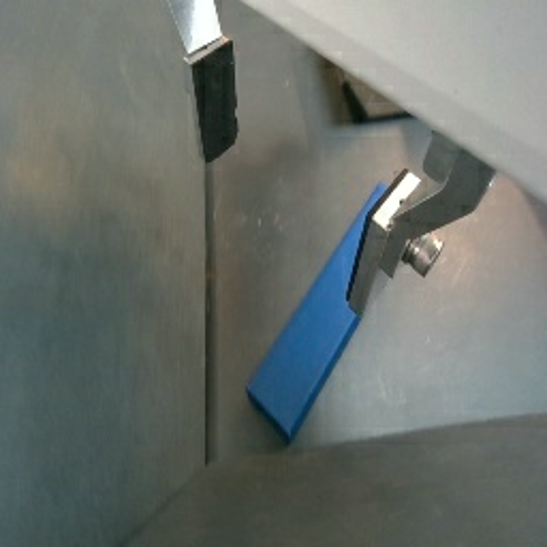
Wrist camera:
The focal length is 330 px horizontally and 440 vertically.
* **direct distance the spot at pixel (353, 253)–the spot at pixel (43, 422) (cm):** 18.2
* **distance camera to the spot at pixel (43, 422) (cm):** 13.8
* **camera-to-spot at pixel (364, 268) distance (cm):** 11.4
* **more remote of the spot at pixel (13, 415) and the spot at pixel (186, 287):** spot at pixel (186, 287)
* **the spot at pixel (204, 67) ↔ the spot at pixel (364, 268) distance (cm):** 10.1
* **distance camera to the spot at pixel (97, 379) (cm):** 15.9
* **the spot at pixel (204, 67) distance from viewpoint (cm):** 15.2
